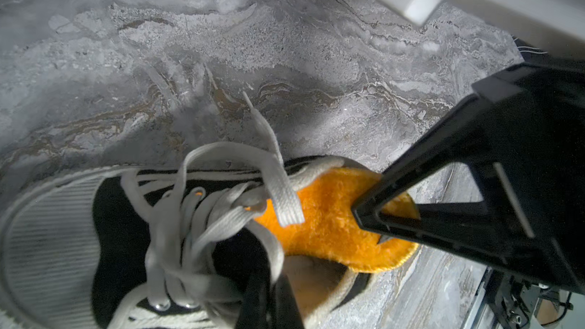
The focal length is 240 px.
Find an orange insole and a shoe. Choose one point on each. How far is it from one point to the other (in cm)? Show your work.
Orange insole: pixel (331, 238), depth ≈ 13.6 cm
Shoe: pixel (125, 253), depth ≈ 13.4 cm
Difference in the image plane ≈ 11.5 cm
Depth difference = 13.6 - 13.4 = 0.2 cm
Straight-line distance = sqrt(difference in the image plane^2 + depth difference^2) = sqrt(11.5^2 + 0.2^2) = 11.5 cm
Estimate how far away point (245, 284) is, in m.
0.104
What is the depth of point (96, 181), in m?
0.146
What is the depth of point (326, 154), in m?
0.228
